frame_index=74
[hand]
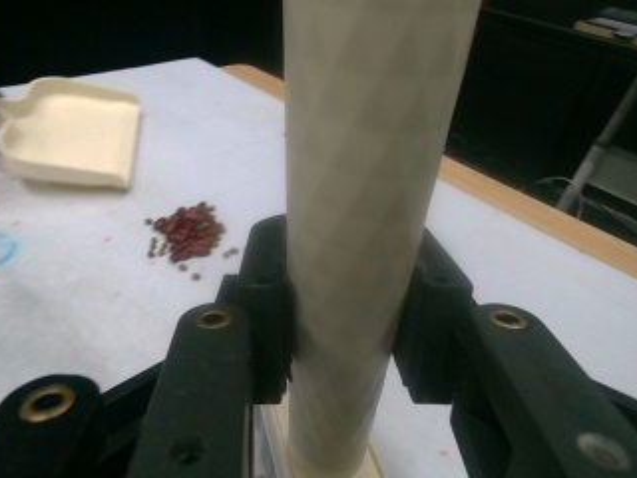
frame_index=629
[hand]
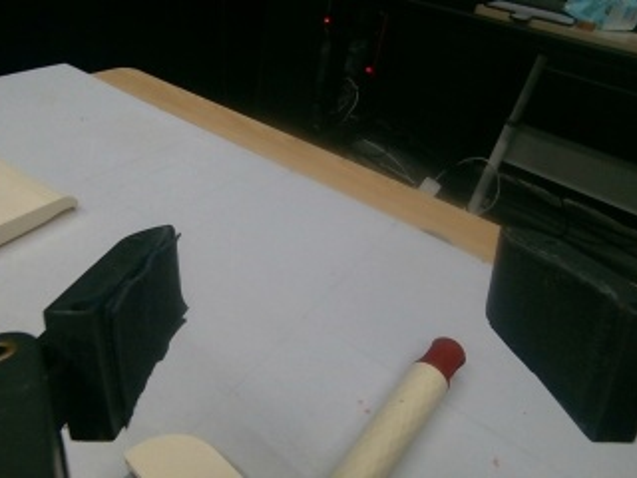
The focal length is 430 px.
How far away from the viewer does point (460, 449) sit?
234 mm.
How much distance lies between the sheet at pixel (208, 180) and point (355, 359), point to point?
226 mm.
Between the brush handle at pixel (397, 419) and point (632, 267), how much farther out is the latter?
1337 mm.
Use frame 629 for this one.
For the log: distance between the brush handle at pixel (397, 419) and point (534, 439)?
88 mm.
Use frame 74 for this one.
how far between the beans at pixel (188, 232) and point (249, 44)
1224 mm.
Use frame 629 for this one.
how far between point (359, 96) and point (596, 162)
934 mm.
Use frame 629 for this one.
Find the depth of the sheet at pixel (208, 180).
403 mm.
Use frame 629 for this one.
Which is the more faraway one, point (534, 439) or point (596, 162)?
Point (596, 162).
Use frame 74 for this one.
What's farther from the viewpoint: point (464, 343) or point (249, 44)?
Point (249, 44).
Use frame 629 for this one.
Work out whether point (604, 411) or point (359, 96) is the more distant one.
Point (359, 96).
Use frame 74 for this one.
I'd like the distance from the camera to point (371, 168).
64 mm.
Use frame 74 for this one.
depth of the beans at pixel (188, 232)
338 mm.
